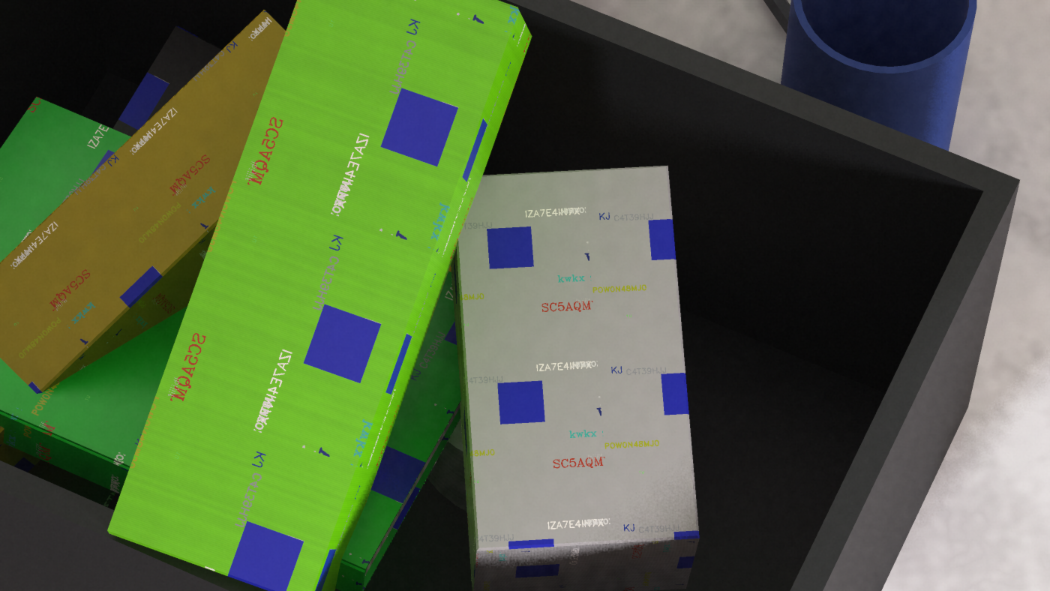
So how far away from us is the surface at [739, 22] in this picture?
166 centimeters
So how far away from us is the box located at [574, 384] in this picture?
139 centimeters
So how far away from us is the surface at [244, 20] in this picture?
155 centimeters
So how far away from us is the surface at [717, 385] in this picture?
157 centimeters
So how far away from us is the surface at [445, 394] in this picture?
144 centimeters
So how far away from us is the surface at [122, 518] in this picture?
134 centimeters
